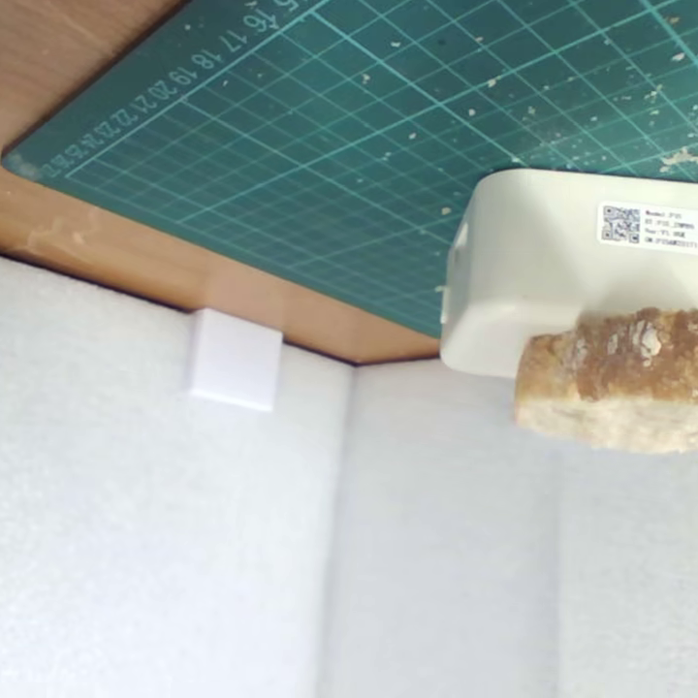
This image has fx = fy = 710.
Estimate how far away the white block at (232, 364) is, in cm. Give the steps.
Physical span ≈ 6.4 cm
Opposite edges: (226, 402), (241, 320)
Span in the image = √((241 - 226)² + (402 - 320)²) = 83 px
Distance from the camera = focal length × physical span / span in the image = 710 × 6.4 / 83 = 54.7 cm
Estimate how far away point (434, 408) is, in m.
0.57
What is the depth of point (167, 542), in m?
0.51
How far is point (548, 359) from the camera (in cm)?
27.3
